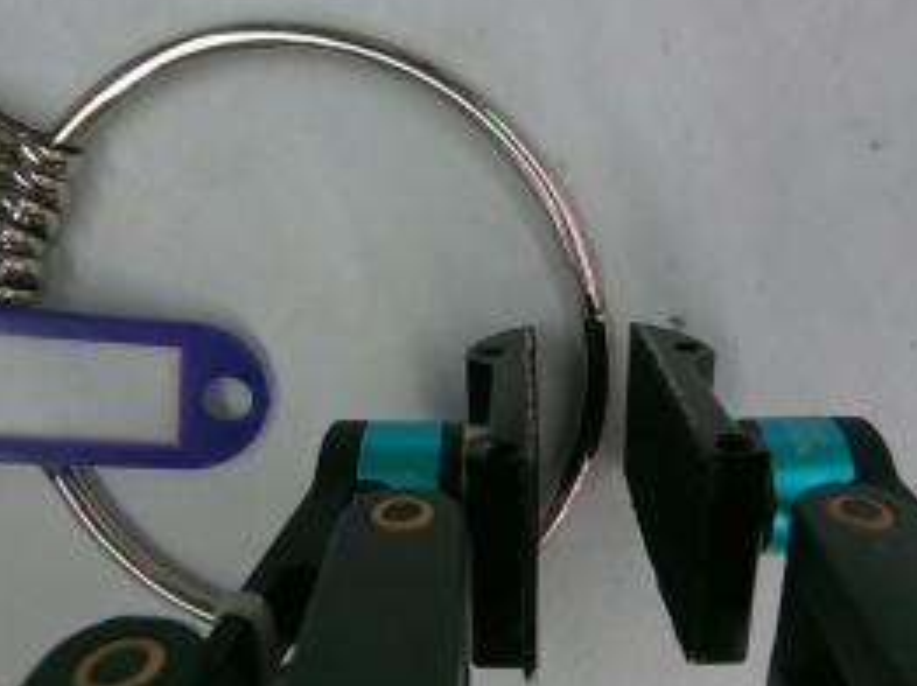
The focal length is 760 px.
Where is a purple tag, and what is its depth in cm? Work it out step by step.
Pixel: (61, 383)
Edges: (67, 462), (75, 315)
Span in the image = sqrt((75 - 67)**2 + (462 - 315)**2) = 147 px
Real span ~ 2.1 cm
Depth = focal length * real span / span in the image = 760 * 2.1 / 147 = 10.9 cm
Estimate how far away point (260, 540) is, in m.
0.114
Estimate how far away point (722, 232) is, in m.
0.104
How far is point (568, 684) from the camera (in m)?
0.119
